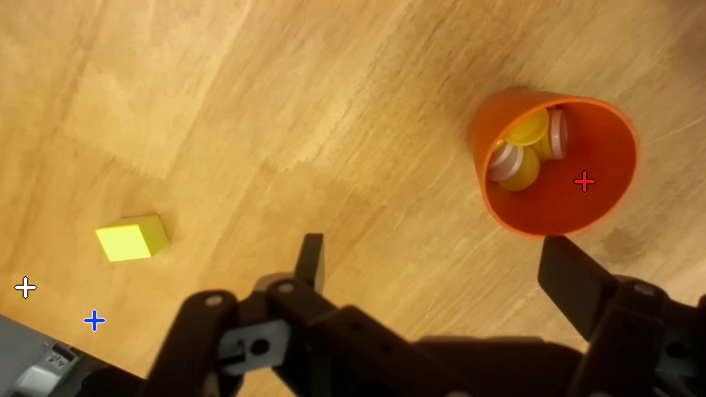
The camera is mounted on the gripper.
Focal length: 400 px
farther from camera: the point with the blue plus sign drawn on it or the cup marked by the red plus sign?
The point with the blue plus sign drawn on it is further away.
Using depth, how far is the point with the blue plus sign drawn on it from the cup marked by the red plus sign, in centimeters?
That's roughly 42.0 cm.
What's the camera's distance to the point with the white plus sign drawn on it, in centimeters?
36.5 cm from the camera.
